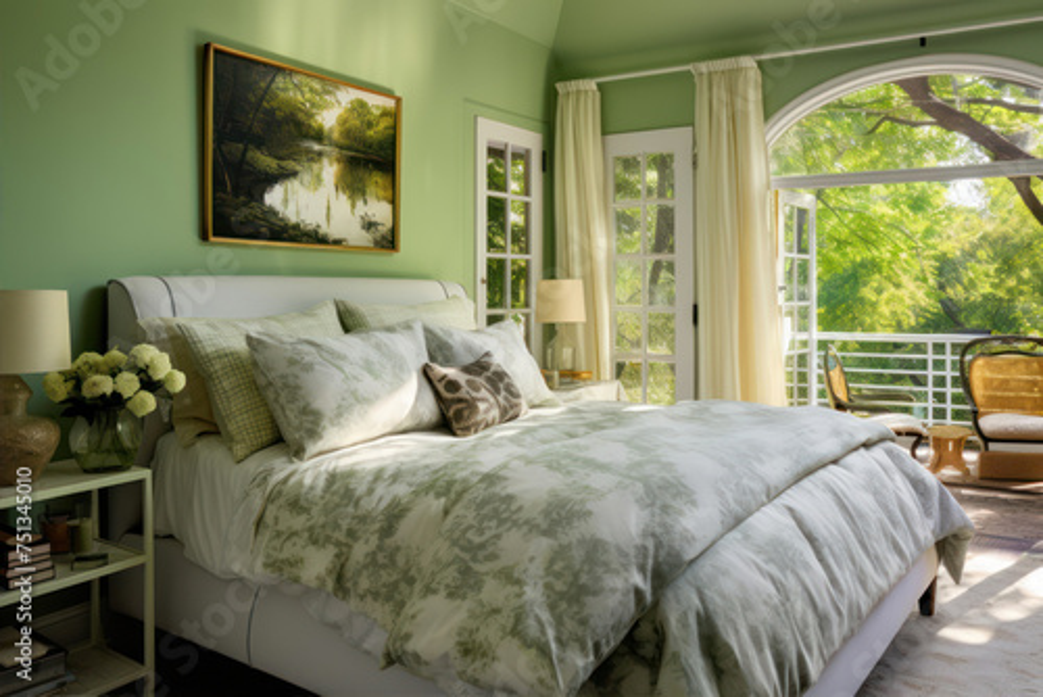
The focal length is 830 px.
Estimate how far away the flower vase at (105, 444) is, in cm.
247.7
